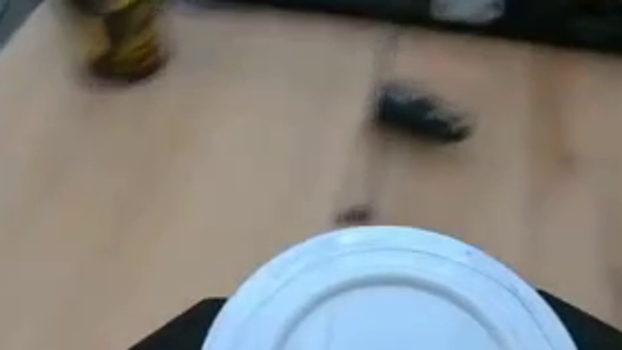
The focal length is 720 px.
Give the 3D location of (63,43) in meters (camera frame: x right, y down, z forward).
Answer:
(-0.133, -0.070, 0.387)

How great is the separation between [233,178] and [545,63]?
407 millimetres

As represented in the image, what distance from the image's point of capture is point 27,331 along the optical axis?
264mm

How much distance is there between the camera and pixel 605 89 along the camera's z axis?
60.8 centimetres

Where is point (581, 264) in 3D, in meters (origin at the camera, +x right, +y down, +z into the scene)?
(0.181, 0.060, 0.478)

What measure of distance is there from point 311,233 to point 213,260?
4.2 centimetres

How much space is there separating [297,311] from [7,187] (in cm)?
26.7

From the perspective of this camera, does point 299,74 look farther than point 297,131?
Yes

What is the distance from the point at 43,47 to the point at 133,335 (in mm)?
192

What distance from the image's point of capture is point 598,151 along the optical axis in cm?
55.5

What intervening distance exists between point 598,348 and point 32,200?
0.274 metres

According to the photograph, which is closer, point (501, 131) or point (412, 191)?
point (412, 191)

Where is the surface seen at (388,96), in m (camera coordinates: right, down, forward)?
(0.059, -0.060, 0.556)

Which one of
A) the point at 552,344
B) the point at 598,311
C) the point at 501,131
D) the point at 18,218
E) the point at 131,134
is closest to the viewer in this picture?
the point at 552,344

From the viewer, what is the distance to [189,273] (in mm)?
285

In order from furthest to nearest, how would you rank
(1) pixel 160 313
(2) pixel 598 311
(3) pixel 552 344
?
(2) pixel 598 311 → (1) pixel 160 313 → (3) pixel 552 344

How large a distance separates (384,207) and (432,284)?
0.430 meters

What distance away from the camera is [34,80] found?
36.6cm

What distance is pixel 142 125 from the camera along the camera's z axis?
0.344m

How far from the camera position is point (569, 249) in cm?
48.7

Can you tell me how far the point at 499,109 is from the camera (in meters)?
0.588

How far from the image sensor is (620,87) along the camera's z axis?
0.611 meters

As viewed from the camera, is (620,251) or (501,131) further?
(501,131)
